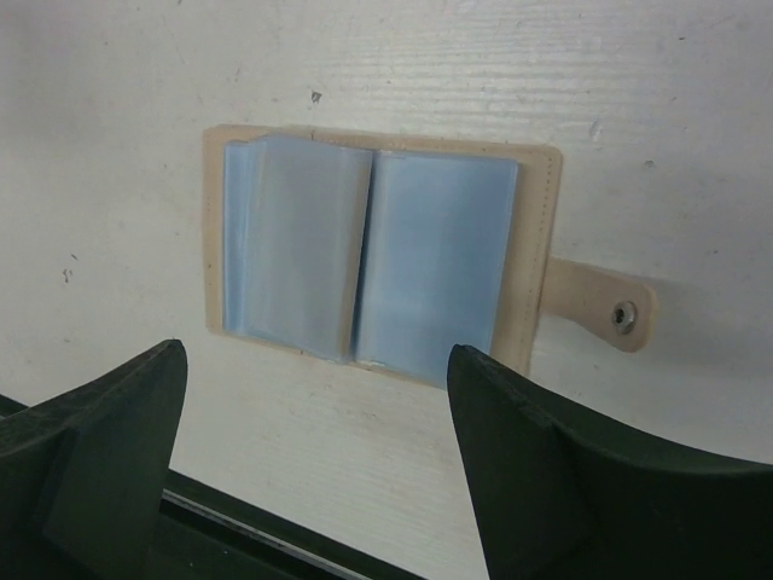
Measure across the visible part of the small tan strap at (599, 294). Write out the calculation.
Real size ≈ 2.2 cm
Edge pixels: (588, 330), (608, 271)
Size in the image = √((608 − 588)² + (330 − 271)²) = 62 px
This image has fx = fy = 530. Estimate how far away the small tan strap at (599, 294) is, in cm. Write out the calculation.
Depth = focal length × real size ÷ size in the image = 530 × 2.2 ÷ 62 = 18.8 cm
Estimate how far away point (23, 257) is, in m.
0.343
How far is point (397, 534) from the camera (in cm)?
26.2
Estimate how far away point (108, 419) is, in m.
0.095
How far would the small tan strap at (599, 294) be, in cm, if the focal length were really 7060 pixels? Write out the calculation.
Depth = focal length × real size ÷ size in the image = 7060 × 2.2 ÷ 62 = 250.5 cm
